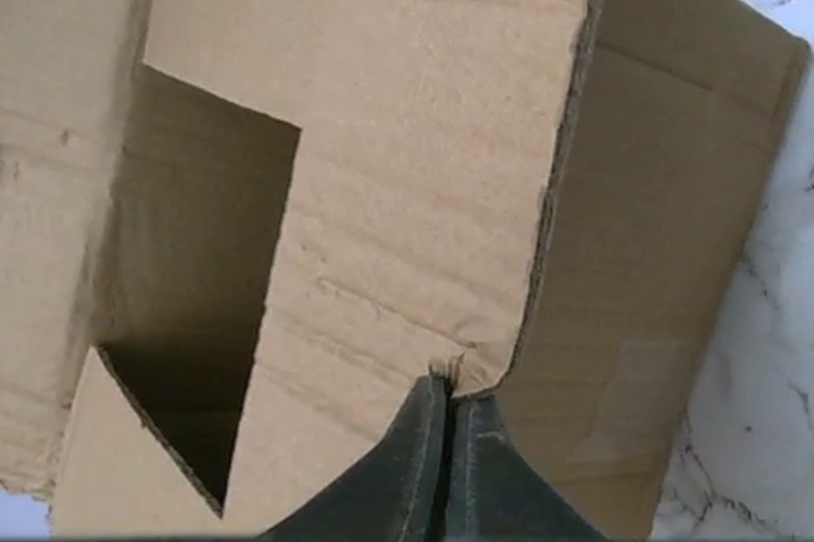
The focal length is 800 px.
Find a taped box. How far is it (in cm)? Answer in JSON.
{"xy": [346, 107], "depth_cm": 16.5}
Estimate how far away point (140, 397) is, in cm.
31.4
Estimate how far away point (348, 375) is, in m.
0.162
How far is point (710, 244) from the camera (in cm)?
26.9
